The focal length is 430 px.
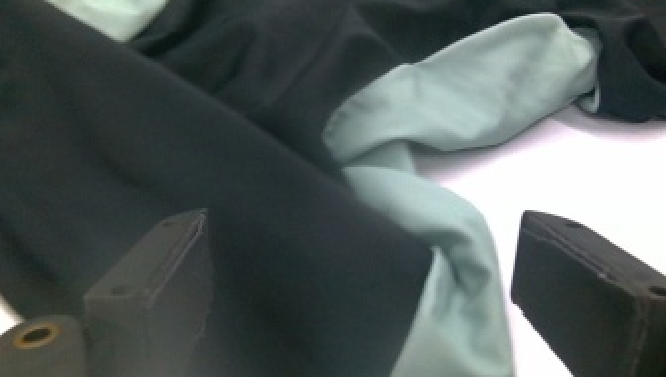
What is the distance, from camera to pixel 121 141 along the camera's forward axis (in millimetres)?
161

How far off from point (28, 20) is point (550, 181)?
0.248 m

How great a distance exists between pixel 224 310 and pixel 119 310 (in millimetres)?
67

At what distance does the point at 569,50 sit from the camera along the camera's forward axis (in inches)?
9.01

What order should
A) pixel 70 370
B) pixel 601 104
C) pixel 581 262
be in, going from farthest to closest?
pixel 601 104
pixel 581 262
pixel 70 370

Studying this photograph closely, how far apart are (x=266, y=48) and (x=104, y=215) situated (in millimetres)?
97

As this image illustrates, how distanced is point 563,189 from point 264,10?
6.45 inches

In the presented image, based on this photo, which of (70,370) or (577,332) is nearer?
(70,370)

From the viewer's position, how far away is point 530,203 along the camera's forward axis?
0.198m

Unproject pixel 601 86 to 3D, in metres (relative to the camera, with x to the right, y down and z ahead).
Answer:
(0.143, -0.054, 0.234)

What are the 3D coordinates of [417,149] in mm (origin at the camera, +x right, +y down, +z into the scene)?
(42, -19, 216)

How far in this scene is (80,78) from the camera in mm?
173

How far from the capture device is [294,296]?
136mm

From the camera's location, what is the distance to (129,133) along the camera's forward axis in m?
0.160

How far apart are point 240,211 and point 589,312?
101mm

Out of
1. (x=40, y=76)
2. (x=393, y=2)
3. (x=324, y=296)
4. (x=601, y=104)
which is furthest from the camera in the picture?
(x=601, y=104)

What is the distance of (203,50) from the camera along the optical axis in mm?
207

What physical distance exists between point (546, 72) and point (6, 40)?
25.6cm

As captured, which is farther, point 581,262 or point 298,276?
point 298,276

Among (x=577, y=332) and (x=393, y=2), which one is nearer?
(x=577, y=332)

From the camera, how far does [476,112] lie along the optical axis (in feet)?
0.688

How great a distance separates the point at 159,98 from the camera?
0.161 m

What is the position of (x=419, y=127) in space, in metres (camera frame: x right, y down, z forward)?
(0.038, -0.027, 0.195)
